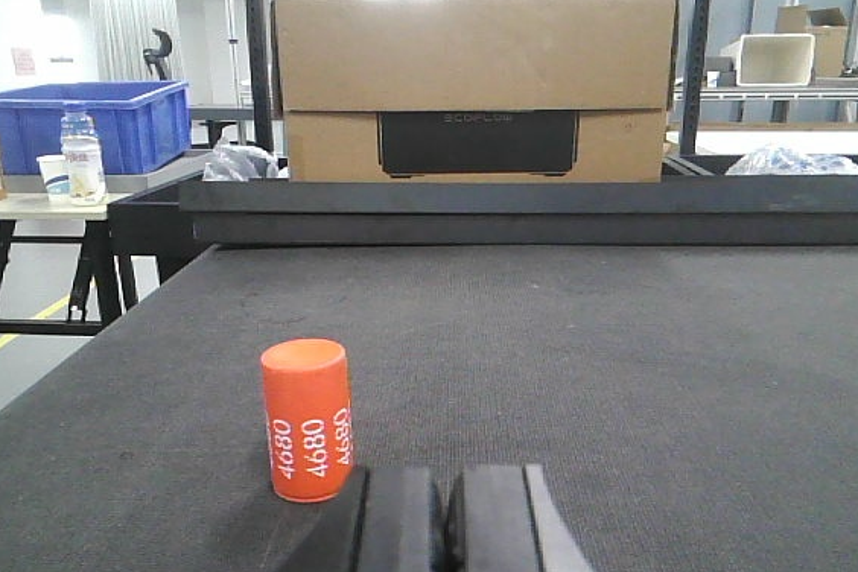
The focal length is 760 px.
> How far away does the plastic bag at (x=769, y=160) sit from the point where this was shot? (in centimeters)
roughly 165.7 centimeters
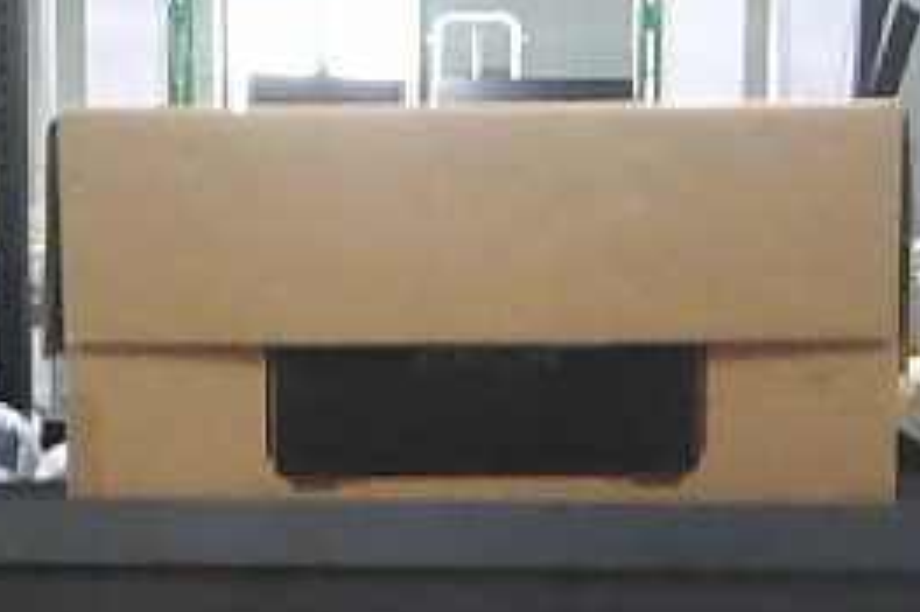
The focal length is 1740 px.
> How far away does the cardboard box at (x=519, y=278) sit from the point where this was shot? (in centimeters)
roughly 94.0 centimeters
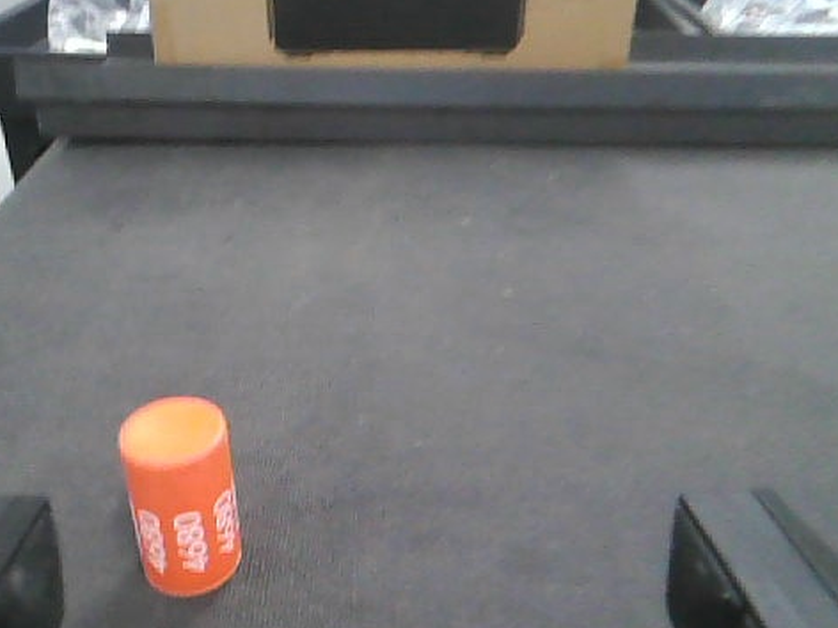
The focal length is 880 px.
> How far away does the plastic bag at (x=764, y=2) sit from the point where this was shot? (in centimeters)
roughly 152.4 centimeters
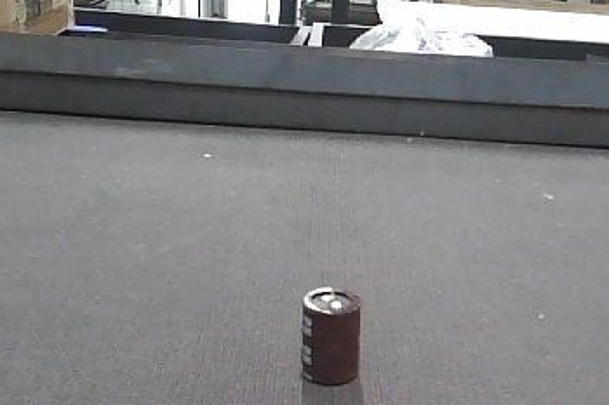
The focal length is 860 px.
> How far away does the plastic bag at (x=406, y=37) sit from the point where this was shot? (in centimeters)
roughly 159.8 centimeters
